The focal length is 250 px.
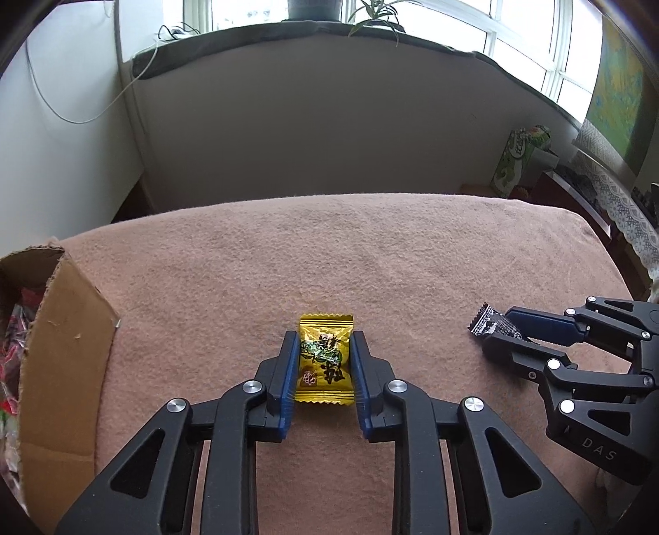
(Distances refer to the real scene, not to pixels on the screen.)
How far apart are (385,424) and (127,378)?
0.14m

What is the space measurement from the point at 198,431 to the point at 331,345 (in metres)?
0.07

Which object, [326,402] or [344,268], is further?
[344,268]

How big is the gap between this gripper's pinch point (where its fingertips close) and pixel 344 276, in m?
0.04

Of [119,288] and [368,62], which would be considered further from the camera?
[368,62]

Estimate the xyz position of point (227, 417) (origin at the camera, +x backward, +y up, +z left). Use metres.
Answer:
(-0.063, -0.043, 0.029)

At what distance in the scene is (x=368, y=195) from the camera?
0.705 ft

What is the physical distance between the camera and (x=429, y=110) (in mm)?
525

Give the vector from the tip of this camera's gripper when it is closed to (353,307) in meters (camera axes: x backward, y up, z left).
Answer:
(-0.013, 0.016, -0.017)

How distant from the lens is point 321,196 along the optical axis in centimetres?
21.0

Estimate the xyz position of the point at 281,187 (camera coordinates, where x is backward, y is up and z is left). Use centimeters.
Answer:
(-64.9, 23.3, 11.7)

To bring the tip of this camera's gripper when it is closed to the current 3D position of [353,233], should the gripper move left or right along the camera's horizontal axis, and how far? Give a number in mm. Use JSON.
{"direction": "right", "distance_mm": 21}

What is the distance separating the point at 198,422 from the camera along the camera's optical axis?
6.4cm

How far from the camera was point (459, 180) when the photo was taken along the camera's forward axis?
2.375ft

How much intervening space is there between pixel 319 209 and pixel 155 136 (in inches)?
22.33

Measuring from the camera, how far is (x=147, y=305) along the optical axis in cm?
13.5

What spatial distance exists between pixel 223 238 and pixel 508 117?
0.89 meters

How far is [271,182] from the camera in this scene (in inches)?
24.93

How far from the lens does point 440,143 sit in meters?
0.61

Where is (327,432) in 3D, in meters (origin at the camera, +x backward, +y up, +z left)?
(-0.101, -0.073, -0.001)

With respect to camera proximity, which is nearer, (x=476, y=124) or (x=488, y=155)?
(x=476, y=124)

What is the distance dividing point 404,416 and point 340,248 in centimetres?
12.3

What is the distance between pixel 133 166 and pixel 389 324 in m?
0.68

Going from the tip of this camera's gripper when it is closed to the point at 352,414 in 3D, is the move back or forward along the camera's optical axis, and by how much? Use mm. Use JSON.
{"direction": "back", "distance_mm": 24}

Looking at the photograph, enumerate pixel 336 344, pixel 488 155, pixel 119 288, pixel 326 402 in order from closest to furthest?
pixel 326 402
pixel 336 344
pixel 119 288
pixel 488 155

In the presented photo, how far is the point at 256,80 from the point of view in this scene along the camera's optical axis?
0.42 meters

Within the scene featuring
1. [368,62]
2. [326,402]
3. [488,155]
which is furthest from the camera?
[488,155]
